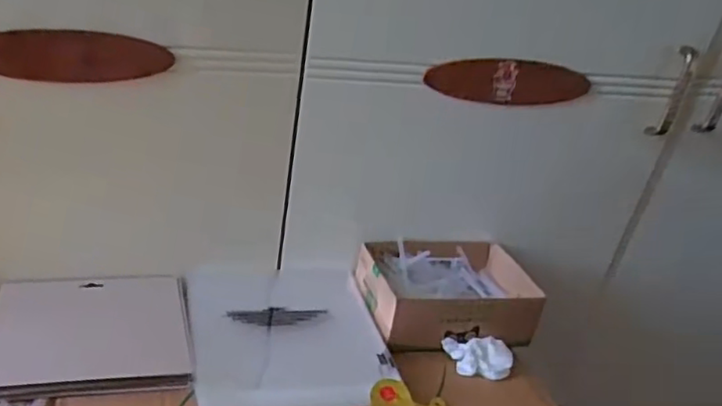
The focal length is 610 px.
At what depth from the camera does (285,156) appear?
73.3cm

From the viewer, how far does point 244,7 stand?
0.786 meters

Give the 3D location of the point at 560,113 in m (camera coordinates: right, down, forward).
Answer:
(0.238, -0.107, 0.798)

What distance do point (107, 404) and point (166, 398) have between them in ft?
0.179

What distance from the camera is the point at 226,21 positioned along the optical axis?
0.782 meters

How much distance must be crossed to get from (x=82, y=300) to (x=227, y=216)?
7.60 inches

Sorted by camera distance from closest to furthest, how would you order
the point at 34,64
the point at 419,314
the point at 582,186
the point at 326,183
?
the point at 34,64, the point at 419,314, the point at 326,183, the point at 582,186

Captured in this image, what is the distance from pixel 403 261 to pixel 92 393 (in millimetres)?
385

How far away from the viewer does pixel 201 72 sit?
69.1 cm

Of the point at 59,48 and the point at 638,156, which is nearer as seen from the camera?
the point at 59,48

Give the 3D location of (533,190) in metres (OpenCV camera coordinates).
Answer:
(0.219, -0.015, 0.841)

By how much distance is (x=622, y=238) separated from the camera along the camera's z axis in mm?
892

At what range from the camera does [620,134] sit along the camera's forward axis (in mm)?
807

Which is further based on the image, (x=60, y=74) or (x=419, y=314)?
(x=419, y=314)

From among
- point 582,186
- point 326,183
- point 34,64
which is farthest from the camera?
point 582,186

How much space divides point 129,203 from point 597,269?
0.643m

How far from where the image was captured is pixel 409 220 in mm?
811

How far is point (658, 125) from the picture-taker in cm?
78.7

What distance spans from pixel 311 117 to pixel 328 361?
283mm

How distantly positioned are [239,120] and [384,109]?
0.174 m

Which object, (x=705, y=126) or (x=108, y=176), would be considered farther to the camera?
(x=705, y=126)

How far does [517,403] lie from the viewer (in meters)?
0.653

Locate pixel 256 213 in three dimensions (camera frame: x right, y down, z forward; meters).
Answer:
(-0.130, 0.013, 0.741)
